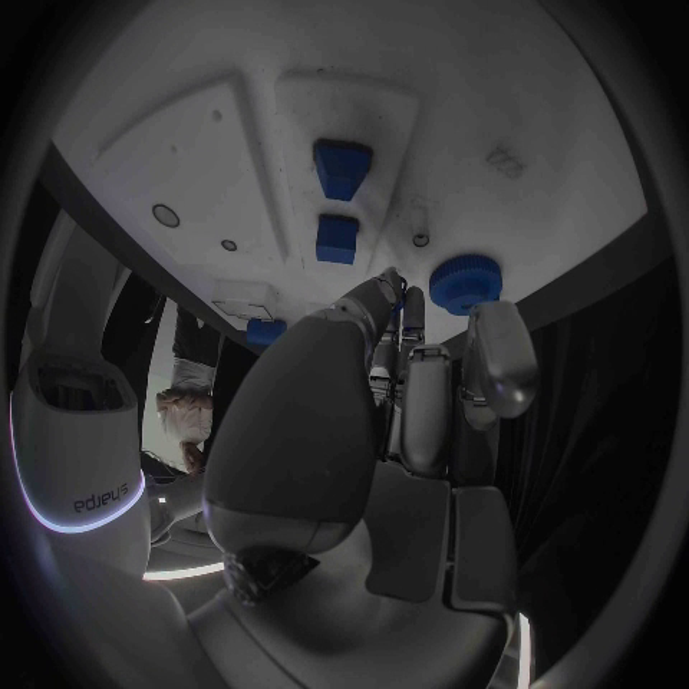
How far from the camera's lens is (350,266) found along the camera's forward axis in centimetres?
14.0

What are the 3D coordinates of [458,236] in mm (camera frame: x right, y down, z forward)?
(70, -56, 107)

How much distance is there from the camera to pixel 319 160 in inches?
2.47

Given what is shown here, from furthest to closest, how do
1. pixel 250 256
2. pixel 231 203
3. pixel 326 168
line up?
pixel 250 256 > pixel 231 203 > pixel 326 168

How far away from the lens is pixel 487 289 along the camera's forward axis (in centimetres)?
12.8

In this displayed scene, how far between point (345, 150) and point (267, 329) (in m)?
0.250

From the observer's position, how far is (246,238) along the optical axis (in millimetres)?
118

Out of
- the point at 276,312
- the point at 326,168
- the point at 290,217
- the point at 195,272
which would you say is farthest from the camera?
the point at 276,312

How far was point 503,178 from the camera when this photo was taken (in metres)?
0.065

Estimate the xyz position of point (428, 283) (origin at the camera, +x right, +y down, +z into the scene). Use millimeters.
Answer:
(70, -44, 160)

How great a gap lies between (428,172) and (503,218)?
5.4cm

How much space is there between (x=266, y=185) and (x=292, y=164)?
0.079 feet

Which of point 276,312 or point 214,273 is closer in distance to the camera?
point 214,273

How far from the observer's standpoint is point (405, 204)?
0.095 m

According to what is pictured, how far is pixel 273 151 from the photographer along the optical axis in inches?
2.85

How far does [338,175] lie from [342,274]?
0.300 ft

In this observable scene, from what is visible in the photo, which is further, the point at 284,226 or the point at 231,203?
the point at 284,226

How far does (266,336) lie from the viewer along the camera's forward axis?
0.280 meters

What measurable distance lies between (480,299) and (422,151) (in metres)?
0.103

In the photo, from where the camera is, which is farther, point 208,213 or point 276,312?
point 276,312

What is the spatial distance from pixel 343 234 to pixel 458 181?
64mm

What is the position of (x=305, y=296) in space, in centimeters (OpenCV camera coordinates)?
(-4.7, -4.4, 21.0)

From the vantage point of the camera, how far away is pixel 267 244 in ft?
0.408
